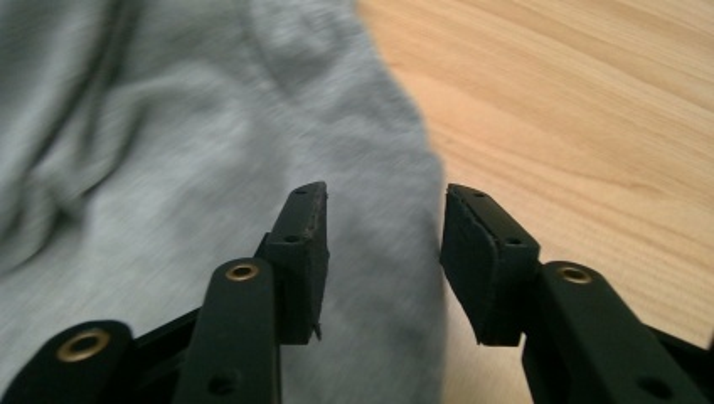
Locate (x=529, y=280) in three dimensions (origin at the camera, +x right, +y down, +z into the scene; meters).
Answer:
(0.036, 0.016, 0.074)

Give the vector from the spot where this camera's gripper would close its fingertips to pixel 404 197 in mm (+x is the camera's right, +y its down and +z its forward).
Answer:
(7, -10, 7)

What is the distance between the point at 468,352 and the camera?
0.379ft

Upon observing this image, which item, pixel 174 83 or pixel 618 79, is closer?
pixel 174 83

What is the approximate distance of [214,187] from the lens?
0.114 metres

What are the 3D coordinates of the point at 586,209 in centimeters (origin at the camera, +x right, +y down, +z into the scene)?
(8.8, 0.2, 13.8)

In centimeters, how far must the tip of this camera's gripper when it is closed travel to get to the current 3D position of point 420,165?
2.9

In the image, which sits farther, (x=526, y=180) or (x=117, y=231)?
(x=526, y=180)

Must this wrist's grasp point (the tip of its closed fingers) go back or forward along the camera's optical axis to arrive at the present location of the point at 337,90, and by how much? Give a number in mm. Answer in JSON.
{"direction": "forward", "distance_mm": 34}

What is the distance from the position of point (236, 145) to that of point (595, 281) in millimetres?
109

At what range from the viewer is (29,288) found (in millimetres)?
99

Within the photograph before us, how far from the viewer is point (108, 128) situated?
0.125 metres

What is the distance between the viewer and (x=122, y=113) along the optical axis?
0.128 meters

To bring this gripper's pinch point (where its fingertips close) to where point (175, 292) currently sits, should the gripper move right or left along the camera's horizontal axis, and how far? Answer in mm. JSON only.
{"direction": "left", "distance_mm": 58}

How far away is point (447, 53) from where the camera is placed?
0.166m

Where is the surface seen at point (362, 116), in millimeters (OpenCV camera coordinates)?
(3, -33, 140)

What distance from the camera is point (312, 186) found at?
0.103m

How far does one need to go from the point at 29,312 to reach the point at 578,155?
0.628 ft

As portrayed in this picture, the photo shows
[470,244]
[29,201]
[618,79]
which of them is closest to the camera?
[470,244]

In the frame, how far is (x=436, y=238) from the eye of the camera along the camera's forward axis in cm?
11.4

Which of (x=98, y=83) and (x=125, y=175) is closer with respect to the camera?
(x=125, y=175)

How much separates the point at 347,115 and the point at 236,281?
0.292ft

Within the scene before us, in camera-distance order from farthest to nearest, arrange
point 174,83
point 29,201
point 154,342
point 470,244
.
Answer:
point 174,83, point 29,201, point 470,244, point 154,342

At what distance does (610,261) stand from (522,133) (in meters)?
0.058

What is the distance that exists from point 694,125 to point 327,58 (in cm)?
16.2

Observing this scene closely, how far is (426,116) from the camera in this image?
15.2 centimetres

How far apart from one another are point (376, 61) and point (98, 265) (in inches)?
4.92
